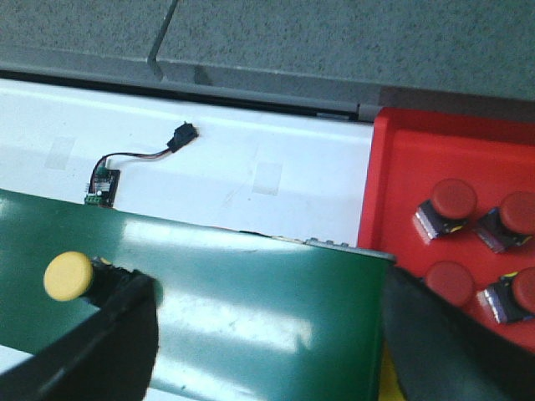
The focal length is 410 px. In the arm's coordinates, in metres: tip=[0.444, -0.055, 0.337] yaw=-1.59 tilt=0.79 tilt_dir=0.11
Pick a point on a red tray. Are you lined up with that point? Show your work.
Red tray: at (400, 185)
Where the gripper would land if lowered vertically: (314, 352)
Offset right in the image ≈ 0.103 m
Offset up in the image ≈ 0.170 m
Image right, in the arm's axes = (cos(yaw), sin(yaw)) = (cos(-1.59), sin(-1.59)) = (-0.019, -1.000)
Image up, in the arm's axes = (-sin(yaw), cos(yaw)) = (1.000, -0.019)
Move = offset right × image right + offset up × image up = 0.103 × (-0.019, -1.000) + 0.170 × (1.000, -0.019) = (0.168, -0.106) m
New position = tip + move = (0.444, -0.055) + (0.168, -0.106) = (0.612, -0.161) m
Length of the move = √(0.168² + (-0.106)²) = 0.199 m
Lined up (within 0.02 m)? 0.199 ≥ 0.02, so no
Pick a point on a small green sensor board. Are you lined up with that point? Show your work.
Small green sensor board: at (104, 183)
Where the gripper would land if lowered vertically: (314, 352)
Offset right in the image ≈ -0.244 m
Offset up in the image ≈ 0.199 m
Image right, in the arm's axes = (cos(yaw), sin(yaw)) = (cos(-1.59), sin(-1.59)) = (-0.019, -1.000)
Image up, in the arm's axes = (-sin(yaw), cos(yaw)) = (1.000, -0.019)
Move = offset right × image right + offset up × image up = -0.244 × (-0.019, -1.000) + 0.199 × (1.000, -0.019) = (0.204, 0.240) m
New position = tip + move = (0.444, -0.055) + (0.204, 0.240) = (0.648, 0.185) m
Length of the move = √(0.204² + 0.240²) = 0.315 m
Lined up (within 0.02 m)? 0.315 ≥ 0.02, so no
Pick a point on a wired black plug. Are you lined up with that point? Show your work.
Wired black plug: at (180, 134)
Where the gripper would land if lowered vertically: (314, 352)
Offset right in the image ≈ -0.150 m
Offset up in the image ≈ 0.256 m
Image right, in the arm's axes = (cos(yaw), sin(yaw)) = (cos(-1.59), sin(-1.59)) = (-0.019, -1.000)
Image up, in the arm's axes = (-sin(yaw), cos(yaw)) = (1.000, -0.019)
Move = offset right × image right + offset up × image up = -0.150 × (-0.019, -1.000) + 0.256 × (1.000, -0.019) = (0.259, 0.145) m
New position = tip + move = (0.444, -0.055) + (0.259, 0.145) = (0.703, 0.090) m
Length of the move = √(0.259² + 0.145²) = 0.297 m
Lined up (within 0.02 m)? 0.297 ≥ 0.02, so no
